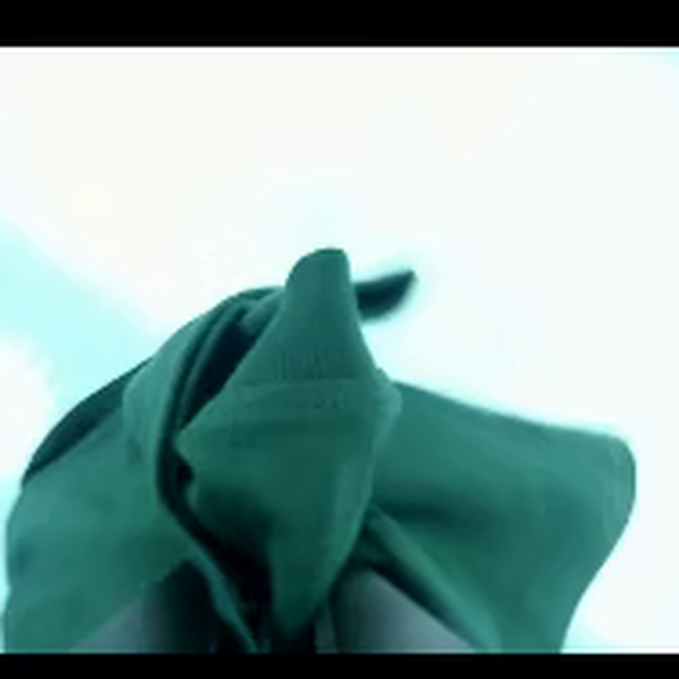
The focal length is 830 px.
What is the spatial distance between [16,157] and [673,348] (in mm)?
491

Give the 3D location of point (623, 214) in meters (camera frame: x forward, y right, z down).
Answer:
(0.558, 0.180, -0.079)

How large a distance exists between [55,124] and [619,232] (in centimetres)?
42.3

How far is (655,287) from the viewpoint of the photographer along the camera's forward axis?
534 mm

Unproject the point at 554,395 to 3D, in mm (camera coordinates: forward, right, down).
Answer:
(512, 129, 34)

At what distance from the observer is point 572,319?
0.531 m

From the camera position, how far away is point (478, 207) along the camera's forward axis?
563mm

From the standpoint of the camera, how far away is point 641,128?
574 mm

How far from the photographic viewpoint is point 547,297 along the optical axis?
0.540 metres

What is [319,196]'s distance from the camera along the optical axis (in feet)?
1.912

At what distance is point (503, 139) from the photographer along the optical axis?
57.8cm

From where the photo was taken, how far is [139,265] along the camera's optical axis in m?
0.586

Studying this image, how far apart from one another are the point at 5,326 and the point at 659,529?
0.447 m

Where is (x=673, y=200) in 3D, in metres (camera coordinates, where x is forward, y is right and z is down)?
(0.555, 0.209, -0.087)

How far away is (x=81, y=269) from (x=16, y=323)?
6.1cm

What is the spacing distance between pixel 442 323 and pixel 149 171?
9.78 inches

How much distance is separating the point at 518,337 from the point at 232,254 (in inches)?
7.87

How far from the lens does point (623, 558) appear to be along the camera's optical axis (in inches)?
18.55
